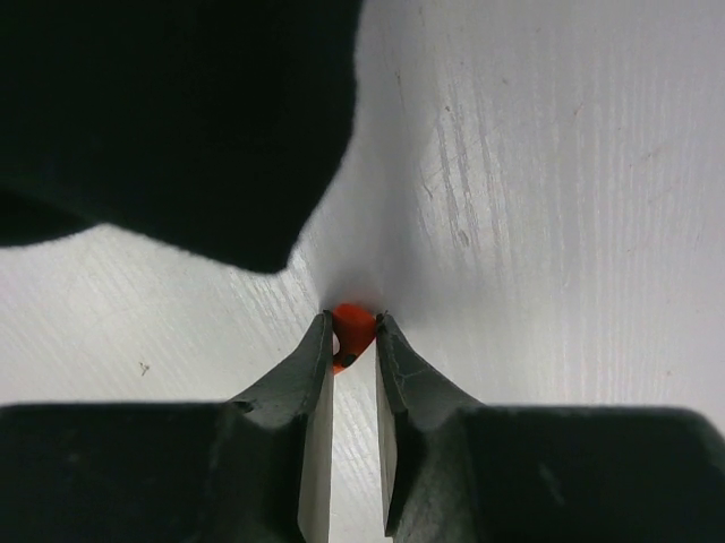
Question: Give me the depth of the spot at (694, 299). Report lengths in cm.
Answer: ~14.6 cm

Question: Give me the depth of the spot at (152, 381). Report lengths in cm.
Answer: ~16.6 cm

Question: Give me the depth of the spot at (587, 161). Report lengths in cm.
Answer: ~12.2 cm

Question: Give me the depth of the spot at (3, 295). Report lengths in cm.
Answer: ~14.7 cm

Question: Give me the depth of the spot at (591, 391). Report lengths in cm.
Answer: ~16.7 cm

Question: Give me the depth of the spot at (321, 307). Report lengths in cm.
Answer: ~14.8 cm

